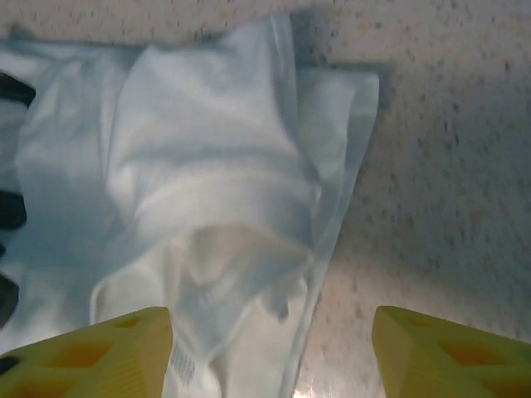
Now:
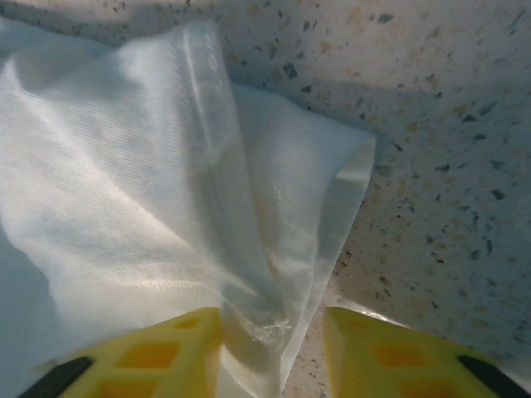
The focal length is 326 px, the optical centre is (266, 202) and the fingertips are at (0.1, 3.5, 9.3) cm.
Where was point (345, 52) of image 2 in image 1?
[357, 45]
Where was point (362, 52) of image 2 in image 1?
[366, 44]
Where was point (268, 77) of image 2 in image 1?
[309, 64]
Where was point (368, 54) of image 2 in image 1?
[370, 44]
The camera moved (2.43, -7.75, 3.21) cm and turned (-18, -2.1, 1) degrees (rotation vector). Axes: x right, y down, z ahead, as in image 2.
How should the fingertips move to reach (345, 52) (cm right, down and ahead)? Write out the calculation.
Match in image 1: (357, 45)
Lens distortion: small
With the camera's turn undone = (357, 45) rotated by (18, 2.1, -1) degrees = (390, -116)
Disparity in y = -116 - 52 = -168 px
Pixels from centre = -116 - 202 = -318 px
Depth = (focal length · move down - pixels from centre · move ahead) / disparity = (326 · (-7.75) - (-318) · 3.21) / (-168) = (-2526.5 - (-1020.78)) / (-168) = -1505.72 / (-168) = 9.0 cm
Right of the camera = (x - centre x) · depth / focal length = (345 - 266) · 9.0 / 326 = 2.2 cm
Down from the camera = (y - centre y) · depth / focal length = (52 - 202) · 9.0 / 326 = -4.1 cm
From the fingertips = (right, down, depth) - fingertips = (2.2, -4.1, 9.0) - (0.1, 3.5, 9.3) = (2.1, -7.6, -0.3) cm
Would closing now pinch that exact spot? no
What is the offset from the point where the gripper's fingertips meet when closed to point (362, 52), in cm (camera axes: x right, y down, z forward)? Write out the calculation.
Match in image 1: (366, 44)
Lens distortion: small
With the camera's turn undone = (366, 44) rotated by (18, 2.1, -1) degrees = (402, -118)
Disparity in y = -118 - 52 = -170 px
Pixels from centre = -118 - 202 = -320 px
Depth = (focal length · move down - pixels from centre · move ahead) / disparity = (326 · (-7.75) - (-320) · 3.21) / (-170) = (-2526.5 - (-1027.2)) / (-170) = -1499.3 / (-170) = 8.8 cm
Right of the camera = (x - centre x) · depth / focal length = (362 - 266) · 8.8 / 326 = 2.6 cm
Down from the camera = (y - centre y) · depth / focal length = (52 - 202) · 8.8 / 326 = -4.0 cm
From the fingertips = (right, down, depth) - fingertips = (2.6, -4.0, 8.8) - (0.1, 3.5, 9.3) = (2.5, -7.5, -0.5) cm
Would closing now pinch that exact spot? no
